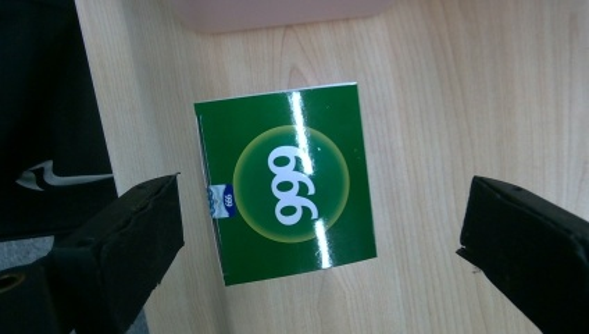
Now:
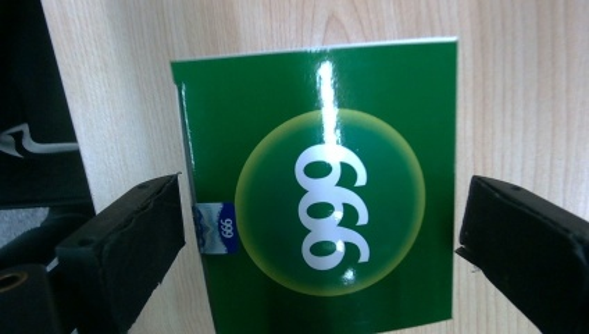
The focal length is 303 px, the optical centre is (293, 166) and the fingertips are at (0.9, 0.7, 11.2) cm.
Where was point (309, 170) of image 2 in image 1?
[276, 161]
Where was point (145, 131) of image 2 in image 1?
[161, 154]
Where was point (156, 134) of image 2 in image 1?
[169, 155]
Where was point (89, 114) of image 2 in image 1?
[120, 144]
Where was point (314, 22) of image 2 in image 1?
[281, 72]
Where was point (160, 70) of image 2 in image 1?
[172, 109]
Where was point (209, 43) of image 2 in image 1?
[207, 89]
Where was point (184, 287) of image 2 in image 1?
[191, 276]
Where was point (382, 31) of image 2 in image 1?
[330, 76]
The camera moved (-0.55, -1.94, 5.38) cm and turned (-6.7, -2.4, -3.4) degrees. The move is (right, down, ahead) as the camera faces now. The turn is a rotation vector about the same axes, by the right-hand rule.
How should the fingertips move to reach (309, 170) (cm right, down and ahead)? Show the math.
In image 1: (276, 161)
Lens distortion: small
Corrected for the turn = (276, 161) rotated by (6.7, 2.4, 3.4) degrees = (290, 125)
Shift in y = 125 - 170 = -45 px
Pixels from centre = 125 - 166 = -41 px
Depth = (focal length * move down - pixels from centre * move ahead) / shift = (303 * (-1.94) - (-41) * 5.38) / (-45) = (-587.82 - (-220.58)) / (-45) = -367.24 / (-45) = 8.2 cm
Right of the camera = (x - centre x) * depth / focal length = (309 - 293) * 8.2 / 303 = 0.4 cm
Down from the camera = (y - centre y) * depth / focal length = (170 - 166) * 8.2 / 303 = 0.1 cm
Offset = (right, down, depth) - fingertips = (0.4, 0.1, 8.2) - (0.9, 0.7, 11.2) = (-0.5, -0.6, -3.0) cm
Between the fingers? maybe
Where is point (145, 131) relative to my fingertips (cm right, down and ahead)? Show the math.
In image 1: (161, 154)
Lens distortion: small
Corrected for the turn = (161, 154) rotated by (6.7, 2.4, 3.4) degrees = (176, 111)
Shift in x = 176 - 145 = 31 px
Pixels from centre = 176 - 293 = -117 px
Depth = (focal length * move right - pixels from centre * move ahead) / shift = (303 * (-0.55) - (-117) * 5.38) / 31 = (-166.65 - (-629.46)) / 31 = 462.81 / 31 = 14.9 cm
Right of the camera = (x - centre x) * depth / focal length = (145 - 293) * 14.9 / 303 = -7.3 cm
Down from the camera = (y - centre y) * depth / focal length = (131 - 166) * 14.9 / 303 = -1.7 cm
Offset = (right, down, depth) - fingertips = (-7.3, -1.7, 14.9) - (0.9, 0.7, 11.2) = (-8.2, -2.4, 3.7) cm
Between the fingers? no
